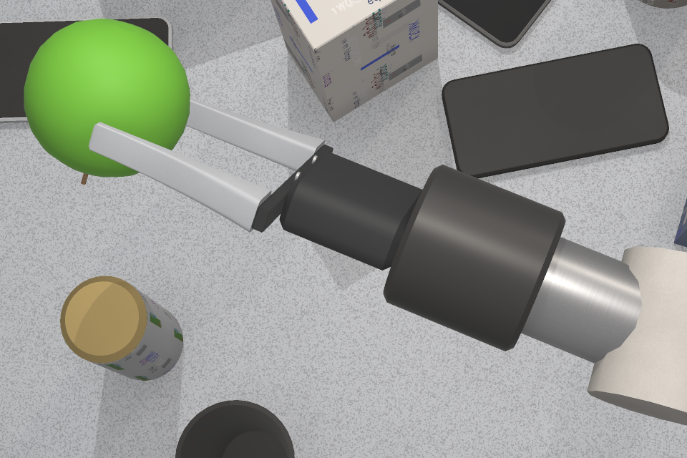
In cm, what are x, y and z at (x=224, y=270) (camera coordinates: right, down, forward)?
(-8.3, 2.9, 99.3)

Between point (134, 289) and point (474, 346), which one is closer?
point (134, 289)

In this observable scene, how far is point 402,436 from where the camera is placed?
963mm

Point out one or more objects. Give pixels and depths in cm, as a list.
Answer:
- can (121, 328): 85.3 cm

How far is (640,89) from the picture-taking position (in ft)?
3.247

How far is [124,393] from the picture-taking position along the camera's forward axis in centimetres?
98.1

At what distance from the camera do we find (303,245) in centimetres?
99.3

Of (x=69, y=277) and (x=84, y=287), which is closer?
(x=84, y=287)

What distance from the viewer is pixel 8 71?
1.022 meters

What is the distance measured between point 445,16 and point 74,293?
341mm

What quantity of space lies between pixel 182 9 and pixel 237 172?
0.422ft

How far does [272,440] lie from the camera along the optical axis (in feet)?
3.164

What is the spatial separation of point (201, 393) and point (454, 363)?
0.175 metres

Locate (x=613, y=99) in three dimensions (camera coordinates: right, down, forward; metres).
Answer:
(0.188, -0.090, 0.989)

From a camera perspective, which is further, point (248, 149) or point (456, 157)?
point (456, 157)

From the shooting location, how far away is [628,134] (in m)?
0.984

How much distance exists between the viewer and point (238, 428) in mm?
947

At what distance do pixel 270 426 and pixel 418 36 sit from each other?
274 millimetres
